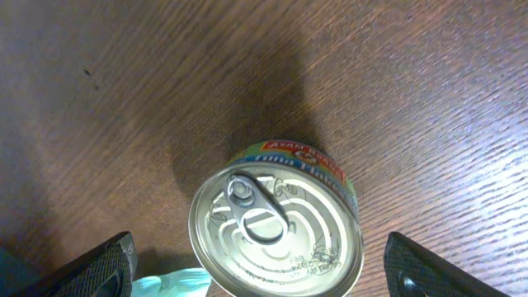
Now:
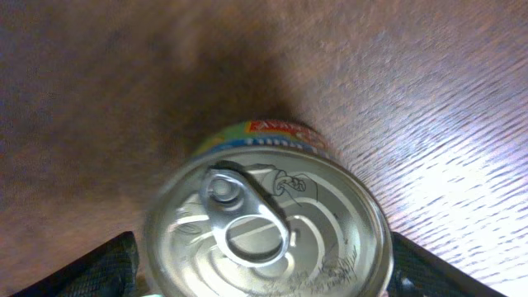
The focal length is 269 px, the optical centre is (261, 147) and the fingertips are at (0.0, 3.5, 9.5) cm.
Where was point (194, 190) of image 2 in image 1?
[222, 189]
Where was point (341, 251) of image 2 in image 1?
[327, 241]
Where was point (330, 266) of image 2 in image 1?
[319, 252]
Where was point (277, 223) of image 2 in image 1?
[278, 216]
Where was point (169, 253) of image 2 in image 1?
[206, 233]
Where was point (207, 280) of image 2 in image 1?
[232, 256]
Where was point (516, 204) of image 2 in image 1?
[513, 218]
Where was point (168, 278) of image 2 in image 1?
[206, 252]
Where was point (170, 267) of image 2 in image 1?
[207, 244]
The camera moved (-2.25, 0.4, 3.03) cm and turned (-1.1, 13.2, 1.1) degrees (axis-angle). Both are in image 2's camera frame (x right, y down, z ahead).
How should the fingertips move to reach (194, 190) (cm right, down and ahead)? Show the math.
Same point in image 1: (222, 189)
Lens distortion: small
Without the rotation = (222, 189) rotated by (1.1, -13.2, -1.1) degrees = (156, 188)
Disparity in x = 156 - 194 = -38 px
Pixels from centre = 156 - 261 = -105 px
Depth = (focal length * move right - pixels from centre * move ahead) / disparity = (269 * (-2.25) - (-105) * 3.03) / (-38) = (-605.25 - (-318.15)) / (-38) = -287.1 / (-38) = 7.6 cm
Right of the camera = (x - centre x) * depth / focal length = (194 - 261) * 7.6 / 269 = -1.9 cm
Down from the camera = (y - centre y) * depth / focal length = (190 - 147) * 7.6 / 269 = 1.2 cm
Offset = (right, down, depth) - fingertips = (-1.9, 1.2, 7.6) - (0.0, 3.5, 9.5) = (-1.9, -2.3, -1.9) cm
Between the fingers? no
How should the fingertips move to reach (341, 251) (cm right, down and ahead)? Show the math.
Same point in image 1: (327, 241)
Lens distortion: small
Without the rotation = (327, 241) rotated by (1.1, -13.2, -1.1) degrees = (265, 232)
Disparity in x = 265 - 341 = -76 px
Pixels from centre = 265 - 261 = 4 px
Depth = (focal length * move right - pixels from centre * move ahead) / disparity = (269 * (-2.25) - 4 * 3.03) / (-76) = (-605.25 - 12.12) / (-76) = -617.37 / (-76) = 8.1 cm
Right of the camera = (x - centre x) * depth / focal length = (341 - 261) * 8.1 / 269 = 2.4 cm
Down from the camera = (y - centre y) * depth / focal length = (251 - 147) * 8.1 / 269 = 3.1 cm
Offset = (right, down, depth) - fingertips = (2.4, 3.1, 8.1) - (0.0, 3.5, 9.5) = (2.4, -0.4, -1.4) cm
Between the fingers? maybe
